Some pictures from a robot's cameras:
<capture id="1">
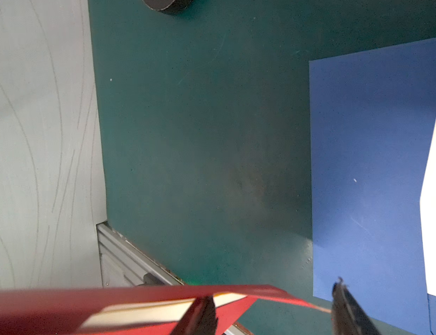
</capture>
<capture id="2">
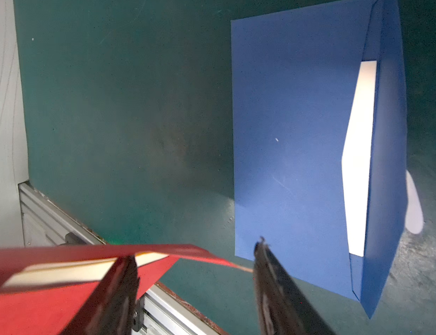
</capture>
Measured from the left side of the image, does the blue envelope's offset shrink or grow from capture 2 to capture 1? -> grow
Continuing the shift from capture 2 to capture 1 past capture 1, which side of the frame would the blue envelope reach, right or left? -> right
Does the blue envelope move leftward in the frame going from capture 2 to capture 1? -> no
